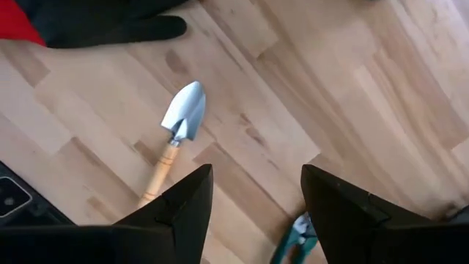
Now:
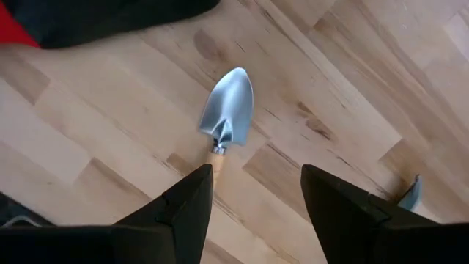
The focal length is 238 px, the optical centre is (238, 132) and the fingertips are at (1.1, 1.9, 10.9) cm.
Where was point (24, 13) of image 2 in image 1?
[39, 20]
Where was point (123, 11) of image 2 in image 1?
[116, 28]
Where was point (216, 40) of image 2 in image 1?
[182, 59]
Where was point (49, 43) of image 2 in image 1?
[54, 44]
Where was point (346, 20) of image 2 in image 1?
[282, 57]
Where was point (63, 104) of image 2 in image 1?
[57, 91]
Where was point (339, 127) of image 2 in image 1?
[271, 137]
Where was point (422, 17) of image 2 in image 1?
[338, 63]
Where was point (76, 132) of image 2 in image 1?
[63, 114]
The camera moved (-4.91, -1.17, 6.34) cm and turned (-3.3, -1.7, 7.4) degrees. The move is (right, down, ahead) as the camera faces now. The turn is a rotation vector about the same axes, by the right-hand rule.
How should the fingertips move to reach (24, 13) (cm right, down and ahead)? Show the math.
Same point in image 1: (39, 20)
Lens distortion: small
Corrected for the turn = (39, 20) rotated by (3.3, 1.7, -7.4) degrees = (32, 32)
Shift in y = 32 − 13 = 19 px
Pixels from centre = 32 − 132 = -100 px
Depth = (focal length × move down − pixels from centre × move ahead) / shift = (238 × (-1.17) − (-100) × 6.34) / 19 = (-278.46 − (-634)) / 19 = 355.54 / 19 = 18.7 cm
Right of the camera ≈ -17.0 cm
Down from the camera ≈ -9.5 cm
From the fingertips = (right, down, depth) − fingertips = (-17.0, -9.5, 18.7) − (1.1, 1.9, 10.9) = (-18.1, -11.4, 7.8) cm
If I closed now, would that point be between the fingertips? no
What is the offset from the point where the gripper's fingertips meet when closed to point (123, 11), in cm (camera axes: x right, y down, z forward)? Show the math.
Same point in image 1: (116, 28)
Lens distortion: small
Corrected for the turn = (116, 28) rotated by (3.3, 1.7, -7.4) degrees = (109, 30)
Shift in y = 30 − 11 = 19 px
Pixels from centre = 30 − 132 = -102 px
Depth = (focal length × move down − pixels from centre × move ahead) / shift = (238 × (-1.17) − (-102) × 6.34) / 19 = (-278.46 − (-646.68)) / 19 = 368.22 / 19 = 19.4 cm
Right of the camera ≈ -9.5 cm
Down from the camera ≈ -10.0 cm
From the fingertips = (right, down, depth) − fingertips = (-9.5, -10.0, 19.4) − (1.1, 1.9, 10.9) = (-10.6, -11.9, 8.5) cm
If I closed now, would that point be between the fingertips? no
